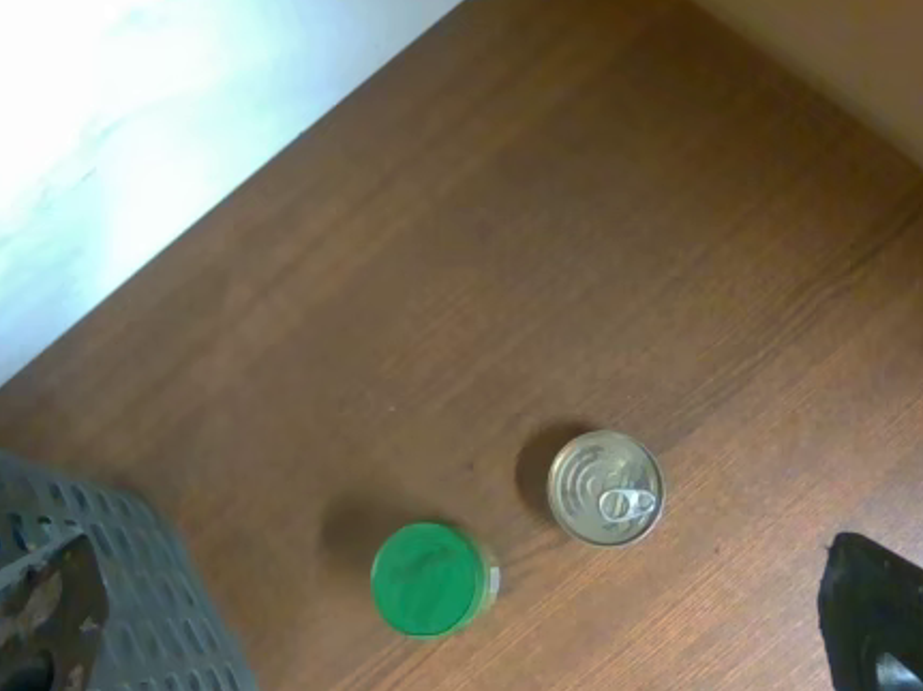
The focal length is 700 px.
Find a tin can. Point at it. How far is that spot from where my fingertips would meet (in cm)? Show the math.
Where the fingertips would meet: at (465, 571), depth ≈ 9.5 cm
Tin can: at (604, 469), depth ≈ 46.1 cm
Ahead = object depth - fingertip depth = 46.1 - 9.5 = 36.6 cm
Right of the fingertips ≈ 9.2 cm
Down from the fingertips ≈ 6.7 cm
Straight-line distance = √(ahead² + right² + down²) = √(36.6² + 9.2² + 6.7²) = 38.3 cm
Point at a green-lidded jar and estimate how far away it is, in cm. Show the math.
Position in the image: (437, 576)
Opposite edges: (394, 533), (465, 624)
Apparent size = √((465 - 394)² + (624 - 533)²) = 115 px
Real size ≈ 6.7 cm
Distance = focal length × real size / apparent size = 700 × 6.7 / 115 = 40.8 cm
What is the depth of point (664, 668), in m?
0.45
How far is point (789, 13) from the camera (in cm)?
51.7
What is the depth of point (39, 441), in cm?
59.7
